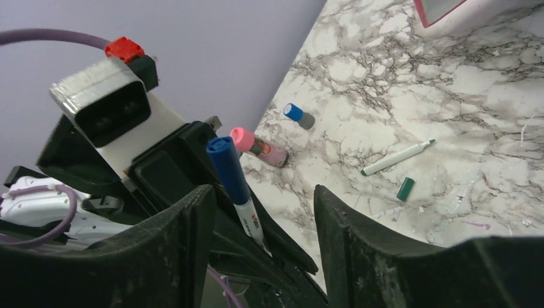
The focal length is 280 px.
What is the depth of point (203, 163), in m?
0.18
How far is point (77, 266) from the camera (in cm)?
4.6
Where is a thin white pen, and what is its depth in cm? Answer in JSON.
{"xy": [416, 149], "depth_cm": 37.9}
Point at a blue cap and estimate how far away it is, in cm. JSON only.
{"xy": [221, 153], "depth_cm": 11.7}
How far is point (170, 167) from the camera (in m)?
0.17
